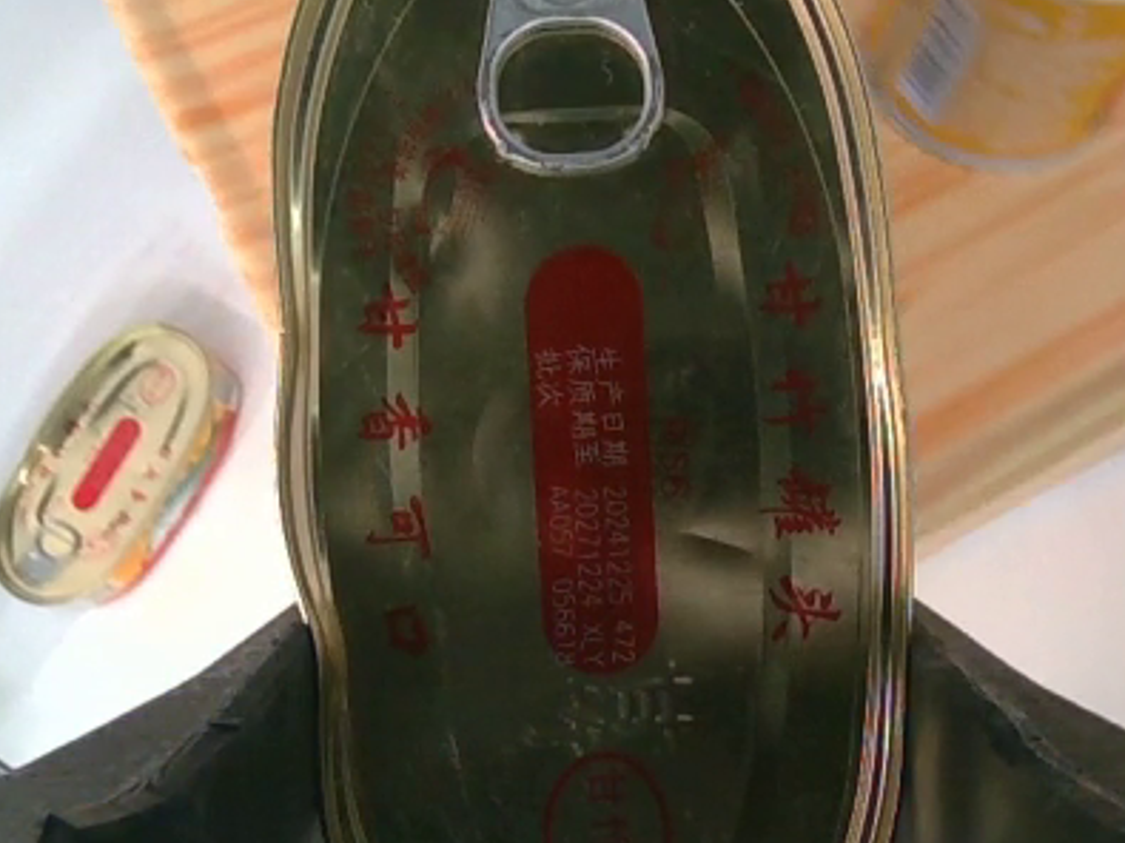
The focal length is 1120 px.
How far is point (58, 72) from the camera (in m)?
0.620
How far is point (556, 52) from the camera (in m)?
0.122
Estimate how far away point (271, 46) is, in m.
0.270
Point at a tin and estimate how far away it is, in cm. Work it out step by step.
Pixel: (118, 468)
Opposite edges: (35, 602), (192, 340)
Size in the image = √((192 - 35)² + (602 - 340)²) = 305 px
True size ≈ 14.5 cm
Depth = focal length × true size / size in the image = 1120 × 14.5 / 305 = 53.2 cm
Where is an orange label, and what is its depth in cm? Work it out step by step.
Pixel: (998, 69)
Opposite edges: (881, 0), (1124, 91)
Size in the image = √((1124 - 881)² + (91 - 0)²) = 259 px
True size ≈ 5.5 cm
Depth = focal length × true size / size in the image = 1120 × 5.5 / 259 = 23.8 cm
